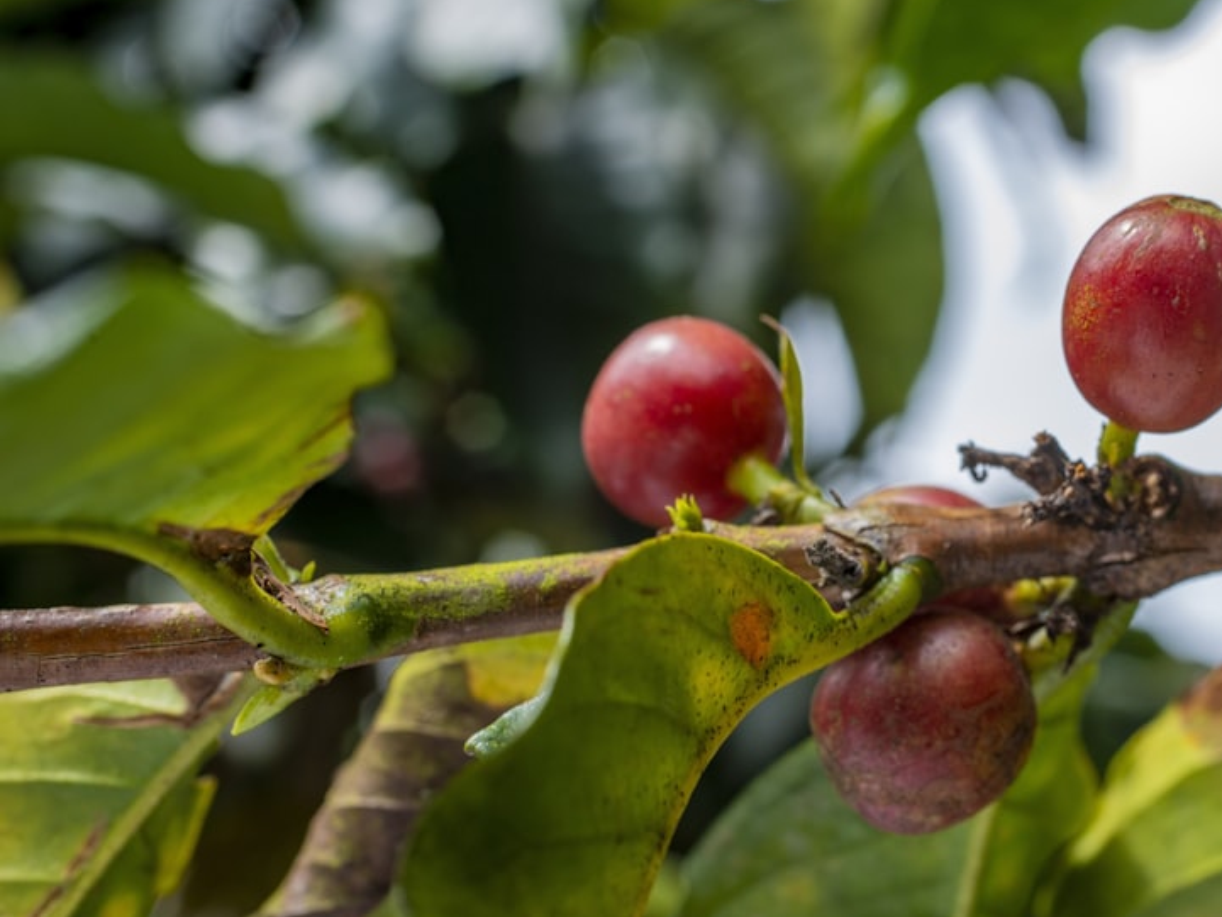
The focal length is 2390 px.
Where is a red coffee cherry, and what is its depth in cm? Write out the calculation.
Position in the image: (1165, 314)
Opposite edges: (1127, 427), (1200, 200)
Span in pixels = √((1200 - 1127)² + (427 - 200)²) = 238 px
Real span ≈ 1.5 cm
Depth = focal length × real span / span in pixels = 2390 × 1.5 / 238 = 15.1 cm
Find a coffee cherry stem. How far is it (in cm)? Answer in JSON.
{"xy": [777, 490], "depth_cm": 17.1}
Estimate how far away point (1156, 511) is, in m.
0.16
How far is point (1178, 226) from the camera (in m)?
0.15
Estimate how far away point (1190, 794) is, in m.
0.19
